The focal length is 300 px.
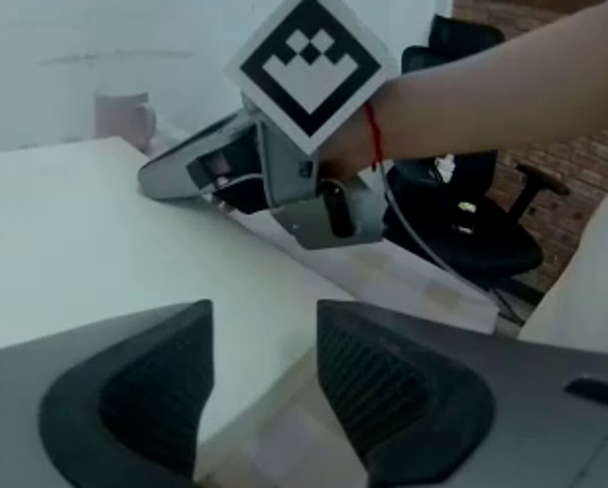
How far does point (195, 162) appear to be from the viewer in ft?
0.58

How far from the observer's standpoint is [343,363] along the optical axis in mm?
95

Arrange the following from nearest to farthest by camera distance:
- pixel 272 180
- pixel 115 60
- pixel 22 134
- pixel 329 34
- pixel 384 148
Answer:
pixel 329 34
pixel 272 180
pixel 384 148
pixel 22 134
pixel 115 60

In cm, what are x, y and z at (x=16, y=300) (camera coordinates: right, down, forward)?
(-12.9, 3.5, 10.4)

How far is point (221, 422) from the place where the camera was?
10.4 cm

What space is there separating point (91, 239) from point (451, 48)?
1.31m

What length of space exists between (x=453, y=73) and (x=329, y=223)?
0.411ft

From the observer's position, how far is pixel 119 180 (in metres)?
0.22

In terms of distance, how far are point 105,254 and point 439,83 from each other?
0.21m

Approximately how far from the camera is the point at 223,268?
14.8 cm

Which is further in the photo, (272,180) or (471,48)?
(471,48)

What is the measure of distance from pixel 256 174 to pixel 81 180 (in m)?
0.16

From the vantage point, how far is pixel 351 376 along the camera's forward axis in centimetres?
9.1

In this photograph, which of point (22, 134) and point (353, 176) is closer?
point (353, 176)

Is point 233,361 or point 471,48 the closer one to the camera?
point 233,361

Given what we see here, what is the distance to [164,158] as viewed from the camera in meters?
0.19

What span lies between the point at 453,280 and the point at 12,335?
12.80 inches

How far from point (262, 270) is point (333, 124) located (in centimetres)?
8.5

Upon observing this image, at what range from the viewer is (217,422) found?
103mm

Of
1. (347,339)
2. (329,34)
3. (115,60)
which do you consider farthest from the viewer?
(115,60)

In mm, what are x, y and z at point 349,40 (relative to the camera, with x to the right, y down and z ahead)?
(24, -93, 117)

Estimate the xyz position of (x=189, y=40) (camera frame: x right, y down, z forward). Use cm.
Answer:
(-21.5, -38.5, 44.9)

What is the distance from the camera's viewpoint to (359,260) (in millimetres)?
285
